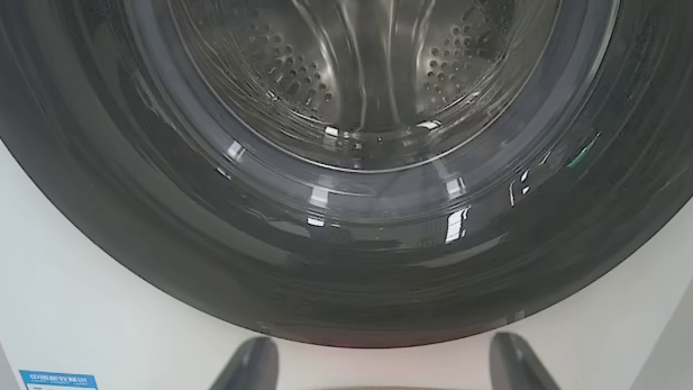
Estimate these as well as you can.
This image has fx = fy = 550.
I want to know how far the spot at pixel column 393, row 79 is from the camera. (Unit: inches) 17.0 in
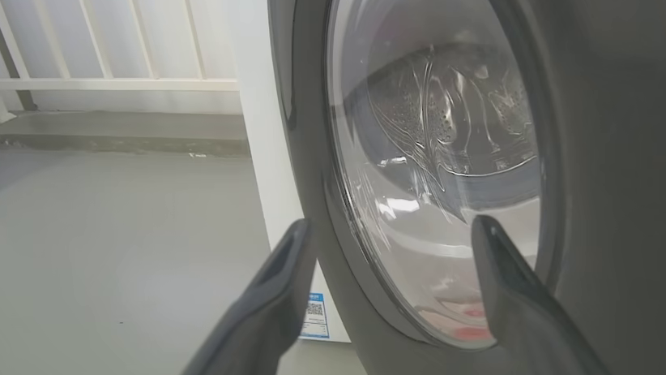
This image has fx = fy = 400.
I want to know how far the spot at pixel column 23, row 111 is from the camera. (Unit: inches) 79.9 in
